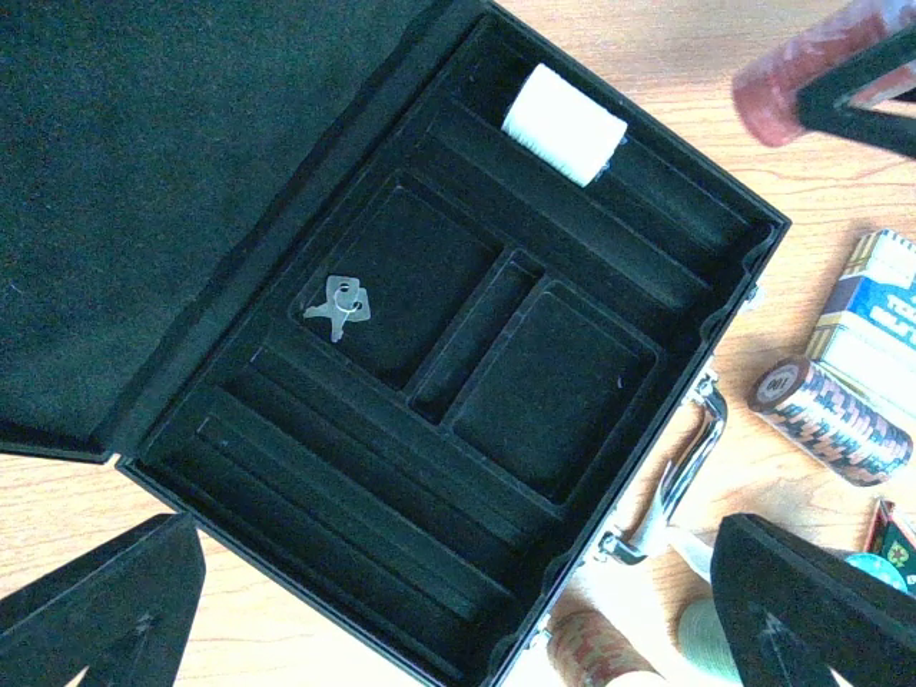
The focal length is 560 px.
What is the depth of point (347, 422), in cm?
27.6
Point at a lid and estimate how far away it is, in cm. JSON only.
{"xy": [163, 125], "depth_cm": 20.0}
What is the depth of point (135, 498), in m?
0.281
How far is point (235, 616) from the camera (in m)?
0.280
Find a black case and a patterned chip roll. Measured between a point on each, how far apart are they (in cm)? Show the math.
Black case: pixel (421, 471), depth: about 27.7 cm
Patterned chip roll: pixel (796, 397), depth: about 28.3 cm
Offset across the image: about 19.4 cm
Depth offset = 28.3 - 27.7 = 0.6 cm
Total distance = sqrt(offset across the image^2 + depth offset^2) = sqrt(19.4^2 + 0.6^2) = 19.4 cm
